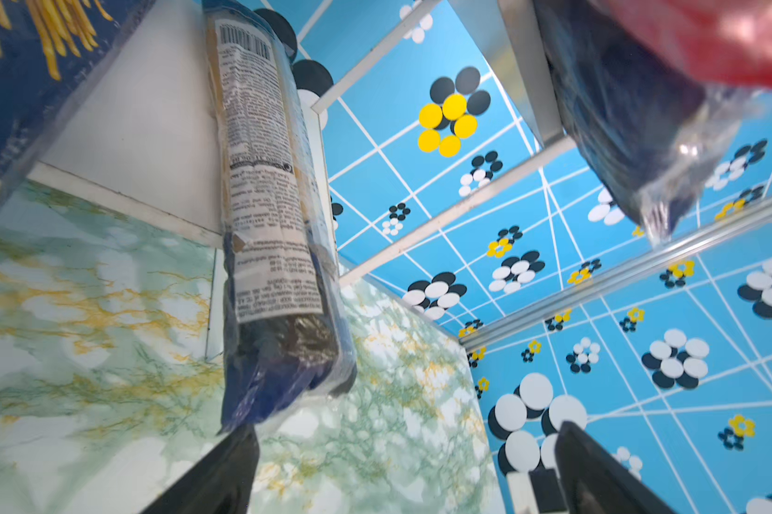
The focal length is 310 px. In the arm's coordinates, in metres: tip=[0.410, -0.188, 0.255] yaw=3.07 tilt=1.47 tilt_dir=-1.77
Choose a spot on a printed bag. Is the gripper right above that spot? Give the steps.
Printed bag: at (271, 231)
Spot straight below the gripper: below the image
Gap right in the image ≈ -0.050 m
Gap up in the image ≈ 0.088 m
Image right, in the arm's axes = (cos(yaw), sin(yaw)) = (cos(3.07), sin(3.07)) = (-0.997, 0.072)
Image up, in the arm's axes = (-sin(yaw), cos(yaw)) = (-0.072, -0.997)
Move = gap right × image right + gap up × image up = -0.050 × (-0.997, 0.072) + 0.088 × (-0.072, -0.997) = (0.044, -0.091) m
Target = tip + move = (0.410, -0.188) + (0.044, -0.091) = (0.454, -0.279) m
Distance to move = √(0.044² + (-0.091)²) = 0.101 m
Lined up (within 0.02 m)? 0.101 ≥ 0.02, so no
